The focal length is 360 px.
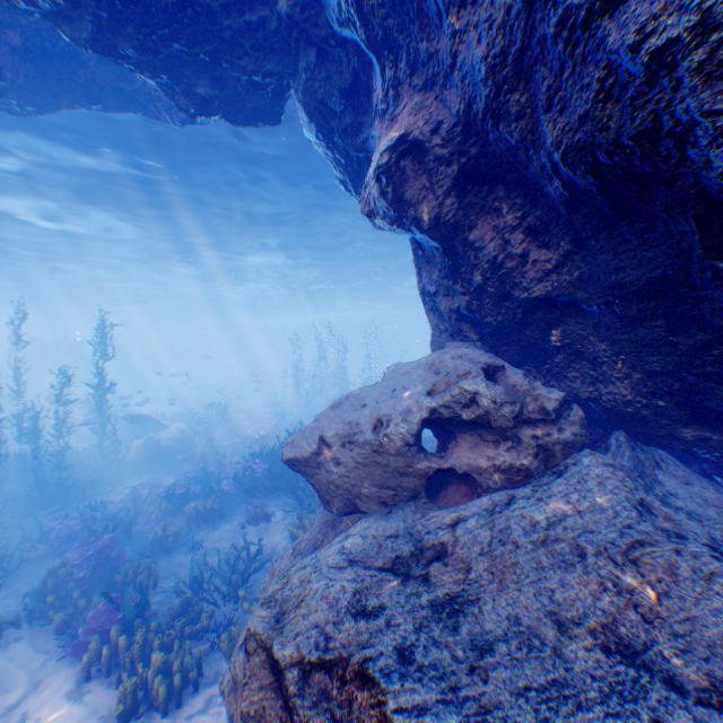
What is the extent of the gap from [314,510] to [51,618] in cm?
616

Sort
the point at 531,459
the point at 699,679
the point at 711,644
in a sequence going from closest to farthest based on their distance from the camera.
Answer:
the point at 699,679 < the point at 711,644 < the point at 531,459

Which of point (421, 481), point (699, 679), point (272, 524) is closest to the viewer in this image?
point (699, 679)

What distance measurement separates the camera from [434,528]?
3930mm

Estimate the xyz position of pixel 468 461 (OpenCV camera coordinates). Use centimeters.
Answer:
(134, 125, 452)

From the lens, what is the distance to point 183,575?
9.37 metres

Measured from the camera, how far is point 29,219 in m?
17.3

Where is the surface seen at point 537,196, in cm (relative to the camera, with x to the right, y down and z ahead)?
(175, -165, 360)

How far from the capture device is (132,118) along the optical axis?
1059 cm

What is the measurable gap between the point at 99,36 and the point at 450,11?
483cm

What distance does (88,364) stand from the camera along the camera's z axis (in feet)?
141

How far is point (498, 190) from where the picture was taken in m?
3.82

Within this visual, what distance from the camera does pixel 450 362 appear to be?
504 centimetres

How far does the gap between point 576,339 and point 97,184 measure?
58.3 ft

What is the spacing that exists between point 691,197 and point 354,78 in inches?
188

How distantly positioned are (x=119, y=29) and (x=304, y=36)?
245 centimetres

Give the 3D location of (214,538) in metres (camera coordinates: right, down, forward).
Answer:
(-4.42, 5.30, 10.84)

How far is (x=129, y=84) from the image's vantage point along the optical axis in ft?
26.3

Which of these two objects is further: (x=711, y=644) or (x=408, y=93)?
(x=408, y=93)

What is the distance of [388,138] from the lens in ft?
14.4

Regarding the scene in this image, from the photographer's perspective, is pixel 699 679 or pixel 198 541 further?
pixel 198 541

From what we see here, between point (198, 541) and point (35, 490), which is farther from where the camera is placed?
point (35, 490)

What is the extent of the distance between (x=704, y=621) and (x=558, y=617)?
3.14 ft
